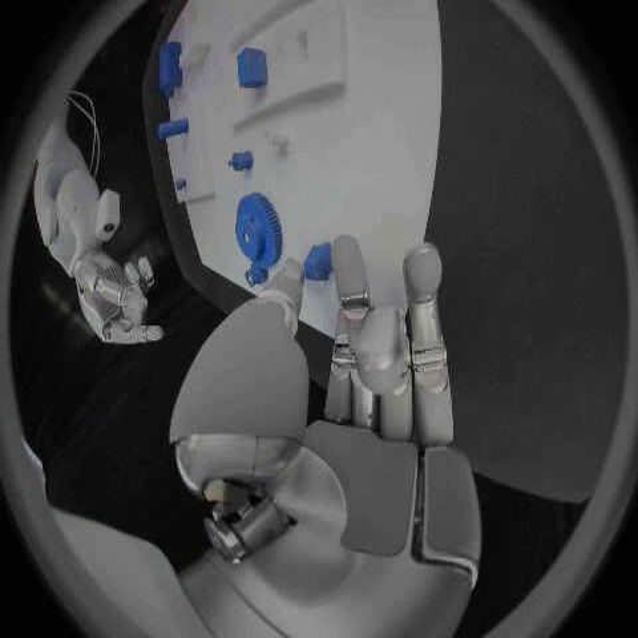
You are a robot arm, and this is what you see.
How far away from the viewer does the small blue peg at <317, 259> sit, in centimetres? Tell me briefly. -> The z-distance from the camera to the small blue peg at <317, 259> is 12 centimetres.
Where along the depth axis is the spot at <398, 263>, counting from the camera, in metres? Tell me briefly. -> The depth of the spot at <398, 263> is 0.11 metres.
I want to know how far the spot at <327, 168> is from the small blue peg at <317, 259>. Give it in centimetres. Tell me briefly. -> The spot at <327, 168> and the small blue peg at <317, 259> are 5 centimetres apart.
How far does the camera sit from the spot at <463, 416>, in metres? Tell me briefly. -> From the lens, the spot at <463, 416> is about 0.13 metres away.
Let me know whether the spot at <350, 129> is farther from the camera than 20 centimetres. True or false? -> false
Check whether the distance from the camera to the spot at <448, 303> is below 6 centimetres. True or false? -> false
